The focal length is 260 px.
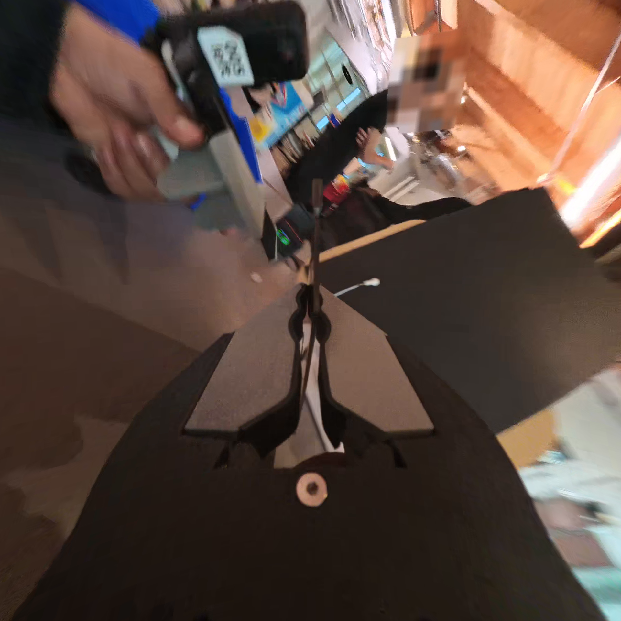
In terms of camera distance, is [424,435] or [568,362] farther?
[568,362]

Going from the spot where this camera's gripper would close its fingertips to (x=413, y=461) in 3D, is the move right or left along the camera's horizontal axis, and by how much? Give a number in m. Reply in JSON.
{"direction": "right", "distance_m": 0.023}

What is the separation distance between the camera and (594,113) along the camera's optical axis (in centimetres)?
282.7

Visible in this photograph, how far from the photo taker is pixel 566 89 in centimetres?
301.4

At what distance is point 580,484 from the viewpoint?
3.838 metres

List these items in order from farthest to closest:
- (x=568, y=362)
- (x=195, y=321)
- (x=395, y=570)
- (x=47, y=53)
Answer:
(x=568, y=362), (x=195, y=321), (x=47, y=53), (x=395, y=570)

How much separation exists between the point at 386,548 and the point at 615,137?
3232 mm

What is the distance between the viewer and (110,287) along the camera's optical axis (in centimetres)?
21.1

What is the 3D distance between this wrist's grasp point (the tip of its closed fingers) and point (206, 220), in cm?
12.2

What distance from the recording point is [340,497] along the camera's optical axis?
4.9 cm

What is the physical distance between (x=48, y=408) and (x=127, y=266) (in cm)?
13.0

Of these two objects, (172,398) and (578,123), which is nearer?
(172,398)

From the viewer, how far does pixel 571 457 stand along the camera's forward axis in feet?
12.939

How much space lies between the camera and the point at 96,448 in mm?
156

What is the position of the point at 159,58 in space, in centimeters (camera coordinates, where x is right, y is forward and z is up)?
(-10.9, 18.9, 18.2)

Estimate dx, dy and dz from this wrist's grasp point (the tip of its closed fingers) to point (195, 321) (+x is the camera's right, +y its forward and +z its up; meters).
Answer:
(-0.118, 0.117, -0.026)

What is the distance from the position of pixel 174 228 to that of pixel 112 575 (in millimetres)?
335

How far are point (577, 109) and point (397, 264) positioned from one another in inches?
180.00

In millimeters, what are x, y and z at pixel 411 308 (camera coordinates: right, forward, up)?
(133, 345, 3)

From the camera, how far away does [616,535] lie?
3569mm

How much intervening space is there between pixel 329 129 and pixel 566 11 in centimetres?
288.5

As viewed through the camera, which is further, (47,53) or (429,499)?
(47,53)

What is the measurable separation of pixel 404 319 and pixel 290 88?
2.478 ft

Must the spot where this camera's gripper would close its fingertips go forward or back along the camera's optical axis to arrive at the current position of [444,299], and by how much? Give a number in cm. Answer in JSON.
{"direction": "forward", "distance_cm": 20.0}

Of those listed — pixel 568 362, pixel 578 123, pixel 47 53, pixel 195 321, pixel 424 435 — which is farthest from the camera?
pixel 578 123

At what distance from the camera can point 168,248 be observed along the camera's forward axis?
0.287m

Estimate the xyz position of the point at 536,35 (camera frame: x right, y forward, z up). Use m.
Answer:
(2.240, 2.587, 2.732)
